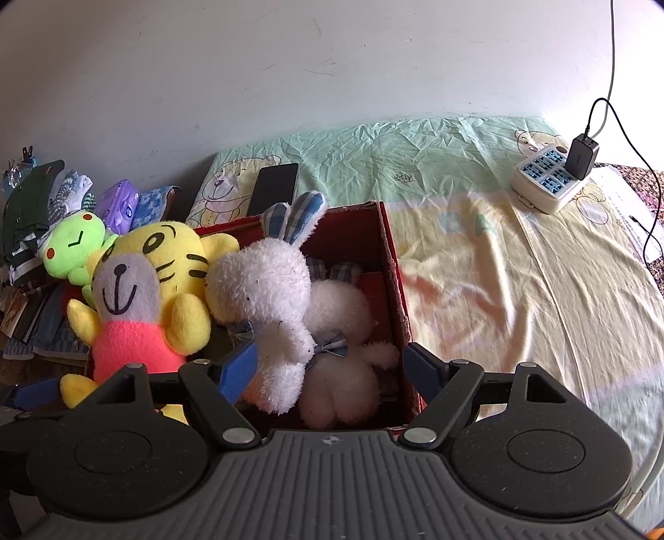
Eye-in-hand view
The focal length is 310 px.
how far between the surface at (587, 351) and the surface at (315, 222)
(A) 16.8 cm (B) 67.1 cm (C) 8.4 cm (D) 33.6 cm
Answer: D
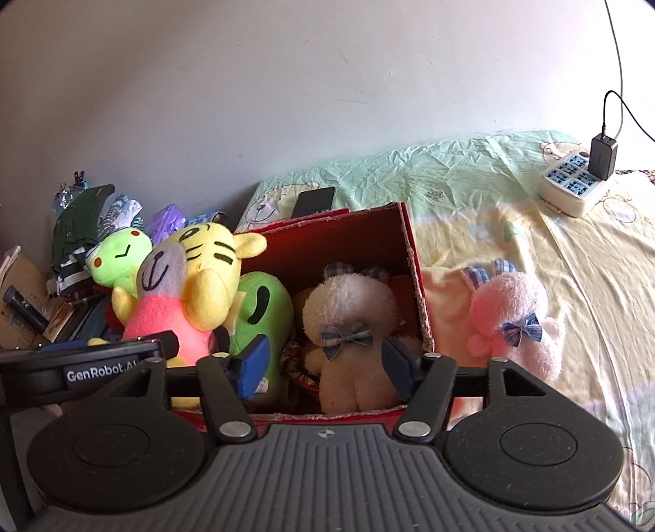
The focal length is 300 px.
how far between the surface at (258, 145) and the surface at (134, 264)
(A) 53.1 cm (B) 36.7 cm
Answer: B
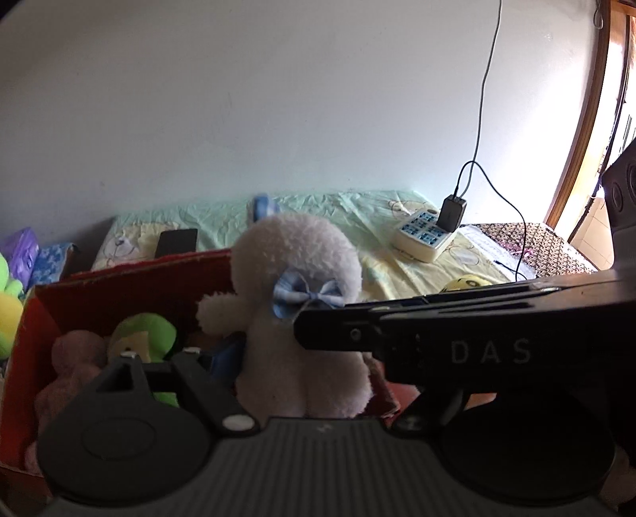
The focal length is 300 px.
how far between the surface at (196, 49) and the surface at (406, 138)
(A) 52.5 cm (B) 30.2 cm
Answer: A
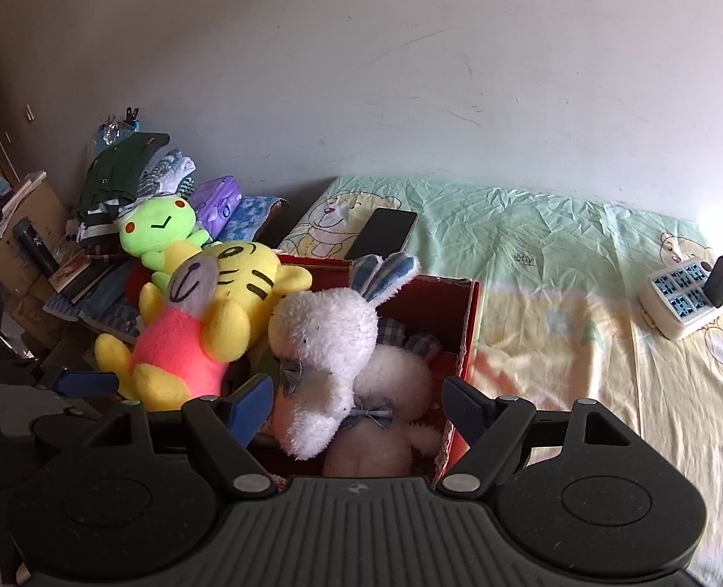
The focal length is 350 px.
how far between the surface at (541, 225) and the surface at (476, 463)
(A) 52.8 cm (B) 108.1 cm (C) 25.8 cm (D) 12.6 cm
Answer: A
